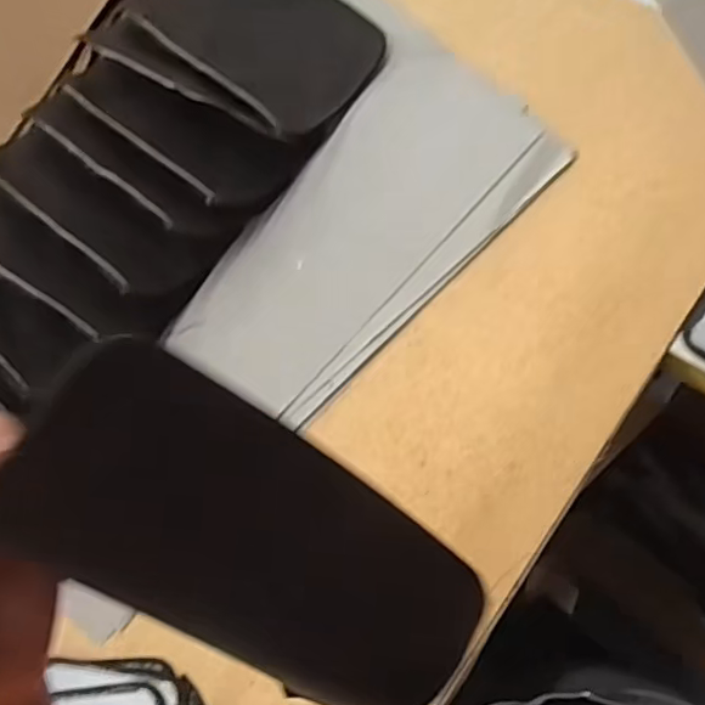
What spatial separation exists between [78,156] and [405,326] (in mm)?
317

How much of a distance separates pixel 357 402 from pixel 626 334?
0.22 m

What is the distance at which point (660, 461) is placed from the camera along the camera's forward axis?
109.3 centimetres

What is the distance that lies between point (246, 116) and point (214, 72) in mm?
64

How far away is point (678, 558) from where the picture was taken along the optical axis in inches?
42.95

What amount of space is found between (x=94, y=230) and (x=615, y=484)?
0.90 metres

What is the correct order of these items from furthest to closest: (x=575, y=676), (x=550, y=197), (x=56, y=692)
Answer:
(x=575, y=676), (x=550, y=197), (x=56, y=692)

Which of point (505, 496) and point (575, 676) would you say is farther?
point (575, 676)

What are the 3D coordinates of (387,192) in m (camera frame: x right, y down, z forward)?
(0.028, -0.132, 0.629)

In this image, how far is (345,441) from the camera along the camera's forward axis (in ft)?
1.83

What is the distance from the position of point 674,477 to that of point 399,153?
747 mm

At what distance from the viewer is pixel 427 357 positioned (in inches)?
23.25

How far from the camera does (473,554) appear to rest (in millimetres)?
522

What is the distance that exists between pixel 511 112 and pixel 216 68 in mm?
257

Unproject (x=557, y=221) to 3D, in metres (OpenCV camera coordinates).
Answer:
(0.171, -0.103, 0.616)

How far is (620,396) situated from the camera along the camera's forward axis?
0.56 metres

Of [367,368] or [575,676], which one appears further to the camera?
[575,676]

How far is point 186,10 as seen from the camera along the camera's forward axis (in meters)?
0.66

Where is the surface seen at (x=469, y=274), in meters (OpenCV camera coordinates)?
(0.098, -0.061, 0.612)

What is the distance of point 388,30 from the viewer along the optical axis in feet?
2.20

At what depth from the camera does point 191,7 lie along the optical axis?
2.160 feet

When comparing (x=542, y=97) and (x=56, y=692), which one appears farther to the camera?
(x=542, y=97)

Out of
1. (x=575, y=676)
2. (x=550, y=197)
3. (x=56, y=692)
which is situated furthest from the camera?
(x=575, y=676)
